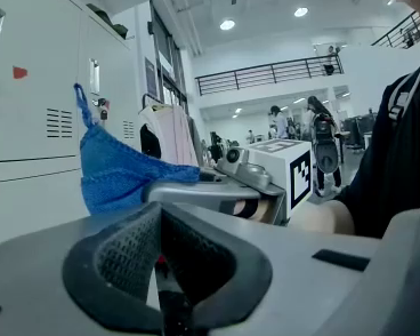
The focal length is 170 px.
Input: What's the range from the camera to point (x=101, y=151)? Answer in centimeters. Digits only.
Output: 9.8
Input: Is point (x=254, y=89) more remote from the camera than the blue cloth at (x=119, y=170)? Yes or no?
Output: yes
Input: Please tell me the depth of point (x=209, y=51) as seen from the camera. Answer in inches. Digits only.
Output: 191.8
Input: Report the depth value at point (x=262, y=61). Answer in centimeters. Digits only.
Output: 519.3
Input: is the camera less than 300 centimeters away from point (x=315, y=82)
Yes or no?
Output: no
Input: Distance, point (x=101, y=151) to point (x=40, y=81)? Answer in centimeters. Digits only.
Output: 29.9
